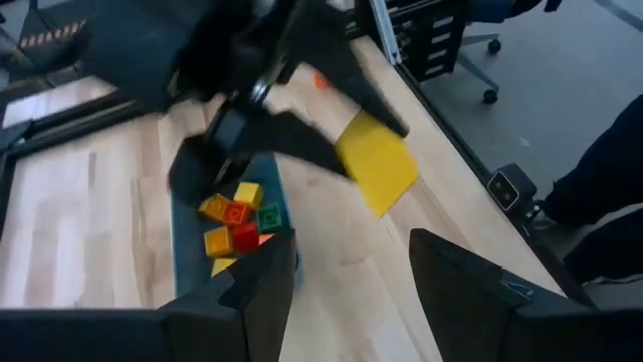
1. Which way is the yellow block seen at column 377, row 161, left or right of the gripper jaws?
That's right.
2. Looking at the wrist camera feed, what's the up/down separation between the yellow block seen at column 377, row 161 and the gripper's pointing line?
Move 1.2 centimetres up.
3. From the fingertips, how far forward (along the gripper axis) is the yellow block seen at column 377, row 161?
5.7 centimetres more.
